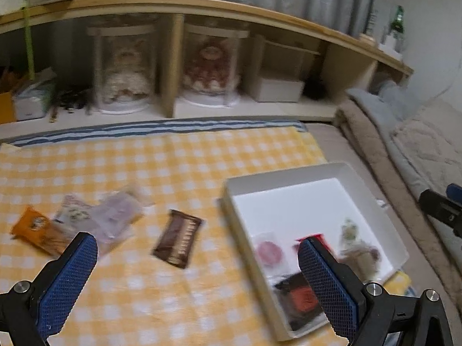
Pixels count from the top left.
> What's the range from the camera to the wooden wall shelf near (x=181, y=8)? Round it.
Approximately 40cm.
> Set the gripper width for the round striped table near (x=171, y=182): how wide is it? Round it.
I can't find the round striped table in this picture.
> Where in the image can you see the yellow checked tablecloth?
(x=158, y=316)
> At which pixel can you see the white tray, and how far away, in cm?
(x=278, y=288), 30cm
